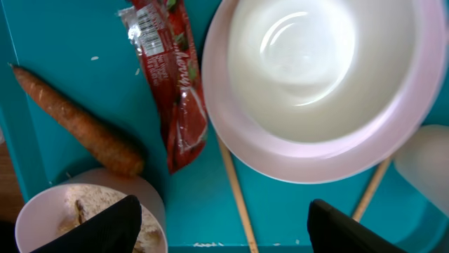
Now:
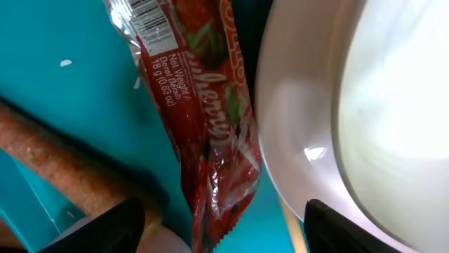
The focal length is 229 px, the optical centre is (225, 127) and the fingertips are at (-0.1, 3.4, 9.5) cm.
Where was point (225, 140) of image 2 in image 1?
[187, 87]
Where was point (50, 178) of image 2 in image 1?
[73, 129]
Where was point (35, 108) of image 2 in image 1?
[65, 87]
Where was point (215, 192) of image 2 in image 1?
[180, 130]
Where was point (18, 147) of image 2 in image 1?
[56, 107]
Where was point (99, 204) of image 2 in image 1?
[105, 146]
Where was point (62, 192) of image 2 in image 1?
[80, 138]
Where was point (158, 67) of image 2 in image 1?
[150, 63]
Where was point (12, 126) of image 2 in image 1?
[53, 93]
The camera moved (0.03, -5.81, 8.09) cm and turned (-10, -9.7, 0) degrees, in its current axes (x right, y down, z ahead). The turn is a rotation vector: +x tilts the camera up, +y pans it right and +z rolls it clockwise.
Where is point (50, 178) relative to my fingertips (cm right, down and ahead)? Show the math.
In image 1: (73, 129)
Lens distortion: small
With the camera's turn undone = (73, 129) rotated by (10, 9.7, 0) degrees = (122, 90)
Parallax in y = 90 − 178 = -88 px
Pixels from centre = 90 − 127 = -37 px
Depth = (focal length × move down − pixels from centre × move ahead) ÷ parallax = (229 × (-5.81) − (-37) × 8.09) ÷ (-88) = (-1330.49 − (-299.33)) ÷ (-88) = -1031.16 ÷ (-88) = 11.7 cm
Right of the camera ≈ -9.1 cm
Down from the camera ≈ 2.7 cm
Offset = (right, down, depth) − fingertips = (-9.1, 2.7, 11.7) − (-0.1, 3.4, 9.5) = (-9.0, -0.7, 2.2) cm
If I closed now, would that point be between the fingertips? no
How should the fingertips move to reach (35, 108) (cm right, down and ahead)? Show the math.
In image 1: (65, 87)
Lens distortion: small
With the camera's turn undone = (65, 87) rotated by (10, 9.7, 0) degrees = (112, 50)
Parallax in x = 112 − 35 = 77 px
Pixels from centre = 112 − 225 = -113 px
Depth = (focal length × move right − pixels from centre × move ahead) ÷ parallax = (229 × 0.03 − (-113) × 8.09) ÷ 77 = (6.87 − (-914.17)) ÷ 77 = 921.04 ÷ 77 = 12.0 cm
Right of the camera = (x − centre x) × depth ÷ focal length = (35 − 225) × 12.0 ÷ 229 = -10.0 cm
Down from the camera = (y − centre y) × depth ÷ focal length = (108 − 127) × 12.0 ÷ 229 = -1.0 cm
Offset = (right, down, depth) − fingertips = (-10.0, -1.0, 12.0) − (-0.1, 3.4, 9.5) = (-9.9, -4.4, 2.5) cm
If I closed now, would that point be between the fingertips? no
